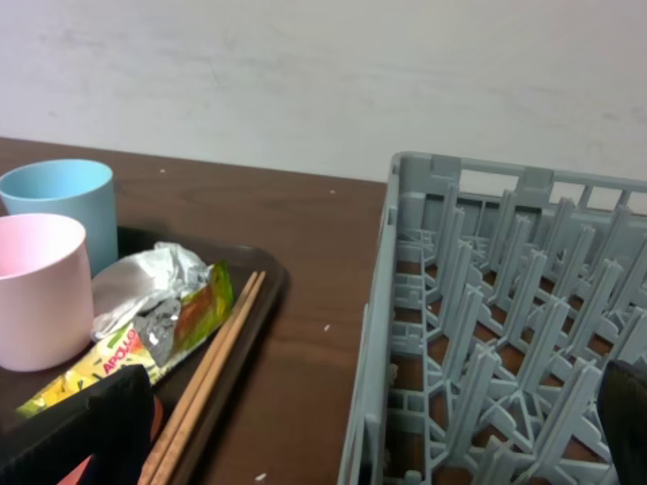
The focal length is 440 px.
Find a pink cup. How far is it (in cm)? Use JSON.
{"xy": [47, 325], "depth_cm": 25.6}
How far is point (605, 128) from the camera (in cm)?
56.1
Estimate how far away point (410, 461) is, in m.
0.253
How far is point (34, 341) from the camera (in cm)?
26.1
